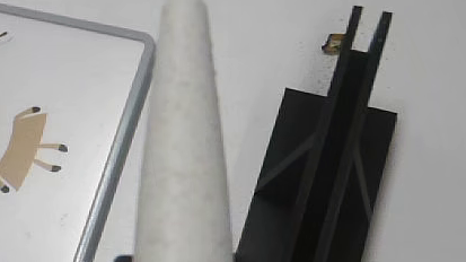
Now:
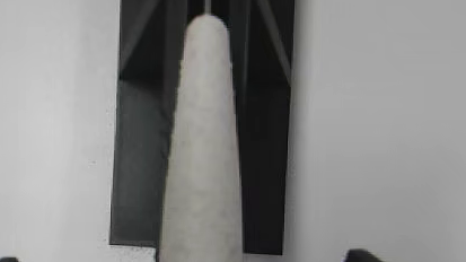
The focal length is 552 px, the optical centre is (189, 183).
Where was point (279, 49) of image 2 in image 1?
[364, 197]
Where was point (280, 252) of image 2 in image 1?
out of view
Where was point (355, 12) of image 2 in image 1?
[424, 187]
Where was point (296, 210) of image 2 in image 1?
out of view
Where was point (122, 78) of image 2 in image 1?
[257, 194]
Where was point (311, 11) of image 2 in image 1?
[393, 180]
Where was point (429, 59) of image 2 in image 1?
out of view
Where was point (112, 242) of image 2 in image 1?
out of view
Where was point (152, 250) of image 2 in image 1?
out of view
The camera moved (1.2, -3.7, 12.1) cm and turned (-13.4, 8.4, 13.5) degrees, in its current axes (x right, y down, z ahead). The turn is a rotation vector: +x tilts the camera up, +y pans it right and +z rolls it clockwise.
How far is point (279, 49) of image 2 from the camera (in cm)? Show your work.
In image 1: (364, 197)
Lens distortion: small
With the camera's turn undone = (364, 197) rotated by (13.4, -8.4, -13.5) degrees = (266, 37)
Disparity in x = 266 - 279 = -13 px
Pixels from centre = 266 - 189 = 77 px
Depth = (focal length × move right - pixels from centre × move ahead) / disparity = (552 × 1.2 - 77 × 12.1) / (-13) = (662.4 - 931.7) / (-13) = -269.3 / (-13) = 20.7 cm
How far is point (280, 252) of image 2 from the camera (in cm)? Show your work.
In image 1: out of view, so can't triangulate
Estimated depth ≈ 25.2 cm
